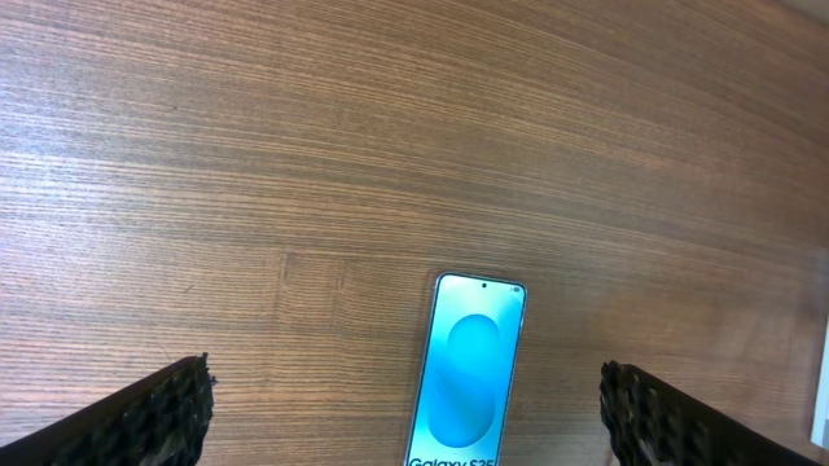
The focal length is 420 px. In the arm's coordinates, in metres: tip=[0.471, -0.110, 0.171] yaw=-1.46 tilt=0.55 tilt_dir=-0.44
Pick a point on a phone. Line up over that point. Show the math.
Phone: at (459, 420)
Spot straight below the gripper: (327, 286)
Offset right in the picture ≈ 0.090 m
Offset up in the picture ≈ -0.095 m
Picture right, in the arm's axes = (cos(yaw), sin(yaw)) = (cos(-1.46), sin(-1.46)) = (0.111, -0.994)
Picture up, in the arm's axes = (-sin(yaw), cos(yaw)) = (0.994, 0.111)
Move = offset right × picture right + offset up × picture up = 0.090 × (0.111, -0.994) + (-0.095) × (0.994, 0.111) = (-0.084, -0.100) m
Target = tip + move = (0.471, -0.110) + (-0.084, -0.100) = (0.387, -0.210) m
Length of the move = √((-0.084)² + (-0.100)²) = 0.131 m
Lined up before moving (within 0.02 m)? 0.131 ≥ 0.02, so no
